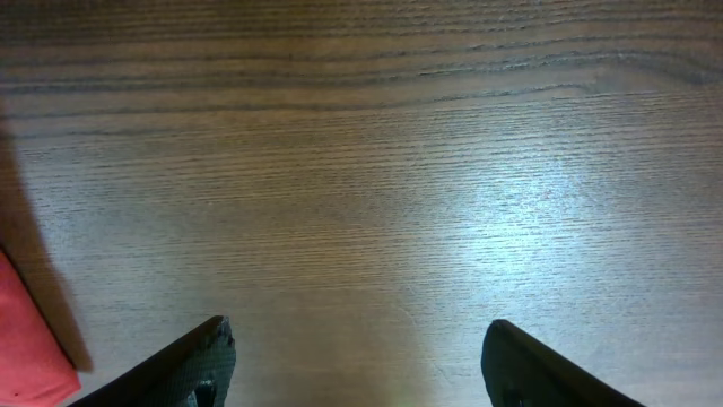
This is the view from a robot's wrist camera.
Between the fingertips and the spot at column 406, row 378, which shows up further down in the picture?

the spot at column 406, row 378

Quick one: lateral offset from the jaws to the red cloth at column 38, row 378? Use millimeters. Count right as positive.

-198

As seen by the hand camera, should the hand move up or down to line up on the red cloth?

down

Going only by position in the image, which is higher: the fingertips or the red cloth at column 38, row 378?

the fingertips

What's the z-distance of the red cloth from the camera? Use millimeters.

225

